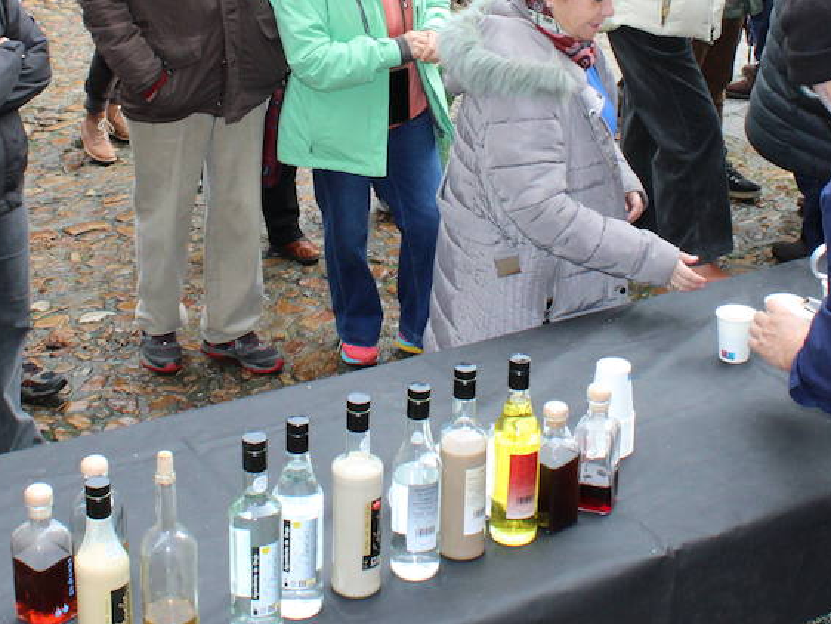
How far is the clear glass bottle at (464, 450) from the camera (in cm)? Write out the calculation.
Edge pixels: (464, 363), (464, 561)
True size ≈ 36.1 cm
Size in the image = 561 − 363 = 198 px
Focal length ≈ 1540 px
Distance = focal length × true size ÷ size in the image = 1540 × 36.1 ÷ 198 = 280.8 cm
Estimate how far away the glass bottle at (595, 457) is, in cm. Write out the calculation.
Edge pixels: (598, 382), (598, 515)
True size ≈ 25.6 cm
Size in the image = 515 − 382 = 133 px
Distance = focal length × true size ÷ size in the image = 1540 × 25.6 ÷ 133 = 296.4 cm
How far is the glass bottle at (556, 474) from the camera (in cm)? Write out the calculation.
Edge pixels: (559, 400), (556, 532)
True size ≈ 25.0 cm
Size in the image = √((559 − 556)² + (532 − 400)²) = 132 px
Distance = focal length × true size ÷ size in the image = 1540 × 25.0 ÷ 132 = 291.7 cm
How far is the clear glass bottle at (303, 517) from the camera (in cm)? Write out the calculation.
Edge pixels: (295, 415), (307, 619)
True size ≈ 35.2 cm
Size in the image = √((307 − 295)² + (619 − 415)²) = 204 px
Distance = focal length × true size ÷ size in the image = 1540 × 35.2 ÷ 204 = 265.7 cm
